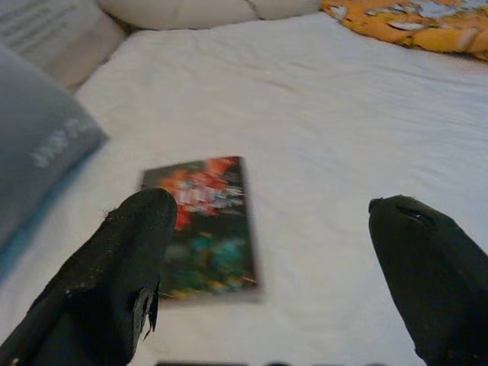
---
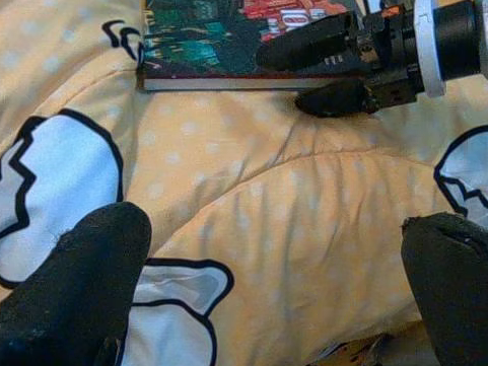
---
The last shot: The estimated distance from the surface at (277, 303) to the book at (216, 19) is 25 centimeters.
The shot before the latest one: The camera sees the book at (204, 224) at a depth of 36 centimeters.
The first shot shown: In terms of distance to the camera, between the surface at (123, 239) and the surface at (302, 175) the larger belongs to the surface at (302, 175).
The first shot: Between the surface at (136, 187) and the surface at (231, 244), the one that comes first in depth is the surface at (231, 244).
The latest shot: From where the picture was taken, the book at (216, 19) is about 37 centimeters away.
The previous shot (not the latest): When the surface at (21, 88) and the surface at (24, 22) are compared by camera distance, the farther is the surface at (24, 22).
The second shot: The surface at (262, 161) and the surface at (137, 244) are 22 centimeters apart.
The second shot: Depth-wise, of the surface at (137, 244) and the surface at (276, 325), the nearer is the surface at (137, 244).
